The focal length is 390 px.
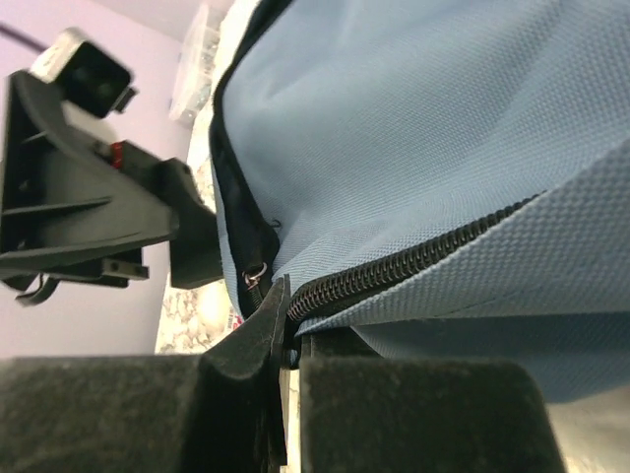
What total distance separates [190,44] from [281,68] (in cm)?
68.5

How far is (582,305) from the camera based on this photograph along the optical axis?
9.1 centimetres

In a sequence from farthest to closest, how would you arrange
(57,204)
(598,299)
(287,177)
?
(287,177) > (57,204) > (598,299)

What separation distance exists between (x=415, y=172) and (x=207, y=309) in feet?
1.371

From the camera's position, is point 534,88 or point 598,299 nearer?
point 598,299

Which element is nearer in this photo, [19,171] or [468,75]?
[468,75]

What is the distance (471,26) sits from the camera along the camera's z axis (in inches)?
5.93

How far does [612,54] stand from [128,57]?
900mm

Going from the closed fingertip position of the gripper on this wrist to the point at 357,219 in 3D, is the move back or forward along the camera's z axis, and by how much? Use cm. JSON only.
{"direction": "forward", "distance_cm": 3.3}

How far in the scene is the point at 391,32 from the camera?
0.604 feet

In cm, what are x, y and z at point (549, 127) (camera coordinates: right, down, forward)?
(7.6, -3.7, 12.6)

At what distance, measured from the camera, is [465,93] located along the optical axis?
0.487 ft

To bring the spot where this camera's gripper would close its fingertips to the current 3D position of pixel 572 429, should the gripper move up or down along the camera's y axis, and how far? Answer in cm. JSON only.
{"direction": "down", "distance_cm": 5.3}

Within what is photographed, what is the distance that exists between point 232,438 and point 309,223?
0.527ft

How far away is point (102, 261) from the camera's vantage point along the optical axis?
0.742 feet

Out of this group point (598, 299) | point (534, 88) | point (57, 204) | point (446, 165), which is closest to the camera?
point (598, 299)

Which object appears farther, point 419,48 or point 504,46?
point 419,48

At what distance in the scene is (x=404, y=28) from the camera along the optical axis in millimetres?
179

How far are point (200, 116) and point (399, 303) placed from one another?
76.4 cm

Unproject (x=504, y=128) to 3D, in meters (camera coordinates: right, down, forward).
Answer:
(0.067, -0.040, 0.138)

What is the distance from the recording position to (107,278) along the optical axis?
0.237 metres

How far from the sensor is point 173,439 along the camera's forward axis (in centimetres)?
3.1

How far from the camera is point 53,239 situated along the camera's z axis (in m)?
0.180

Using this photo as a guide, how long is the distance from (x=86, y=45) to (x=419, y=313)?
0.873 feet

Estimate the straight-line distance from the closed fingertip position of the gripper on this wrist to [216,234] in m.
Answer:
0.134

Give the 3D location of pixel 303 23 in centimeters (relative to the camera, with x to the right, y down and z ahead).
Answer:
(-0.9, -13.8, 24.4)

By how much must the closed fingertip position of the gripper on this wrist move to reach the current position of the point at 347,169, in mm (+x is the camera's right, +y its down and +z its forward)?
(20, -53, 40)
